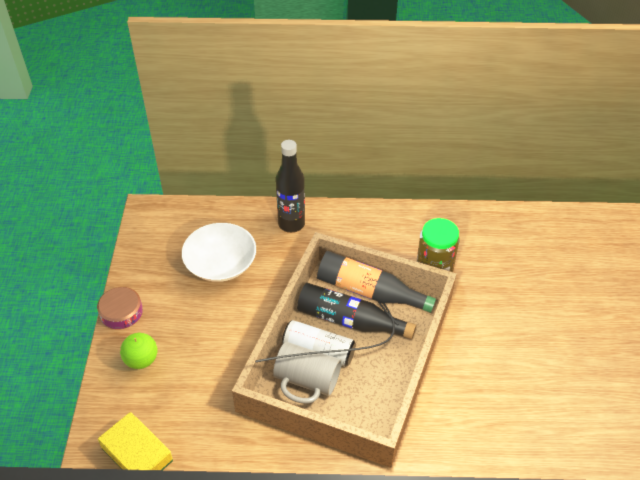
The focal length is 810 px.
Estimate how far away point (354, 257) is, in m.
1.663
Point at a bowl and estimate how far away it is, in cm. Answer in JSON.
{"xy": [219, 251], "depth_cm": 173.0}
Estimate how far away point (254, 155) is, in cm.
216.4
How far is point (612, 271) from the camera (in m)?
1.702
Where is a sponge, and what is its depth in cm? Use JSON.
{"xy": [134, 446], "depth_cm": 140.1}
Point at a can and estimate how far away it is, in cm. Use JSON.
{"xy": [319, 340], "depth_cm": 152.3}
